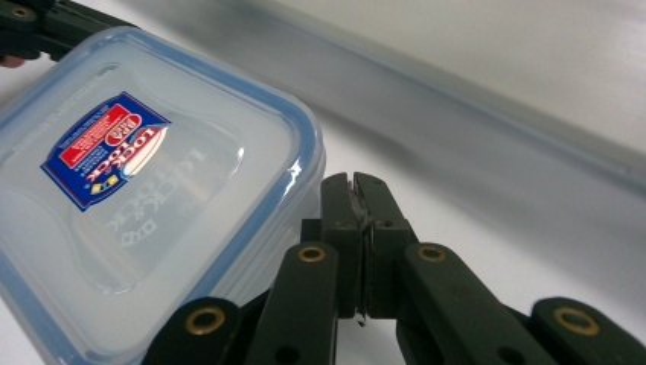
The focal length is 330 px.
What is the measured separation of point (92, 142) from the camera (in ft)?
0.343

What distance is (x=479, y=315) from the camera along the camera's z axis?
0.053 metres

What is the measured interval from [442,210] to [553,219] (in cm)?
3.8

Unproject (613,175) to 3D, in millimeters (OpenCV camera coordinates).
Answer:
(107, -3, 120)

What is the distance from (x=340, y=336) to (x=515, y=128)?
0.108 metres

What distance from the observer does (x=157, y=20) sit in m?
0.221

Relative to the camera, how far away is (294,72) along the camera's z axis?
176 mm

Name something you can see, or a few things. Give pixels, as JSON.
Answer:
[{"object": "box", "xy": [154, 189]}]

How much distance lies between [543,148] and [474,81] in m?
0.038

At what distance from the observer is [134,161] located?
0.099 m

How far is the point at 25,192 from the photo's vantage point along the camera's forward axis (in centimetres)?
10.0

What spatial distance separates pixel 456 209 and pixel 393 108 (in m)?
0.055

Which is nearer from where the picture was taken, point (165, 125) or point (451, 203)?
point (165, 125)

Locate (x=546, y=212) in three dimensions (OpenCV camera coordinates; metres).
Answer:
(0.082, 0.011, 0.120)

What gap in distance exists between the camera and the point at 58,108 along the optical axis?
11.4cm

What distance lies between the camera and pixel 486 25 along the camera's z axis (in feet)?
0.483

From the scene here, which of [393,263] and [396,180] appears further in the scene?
[396,180]

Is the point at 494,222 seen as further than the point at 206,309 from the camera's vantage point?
Yes
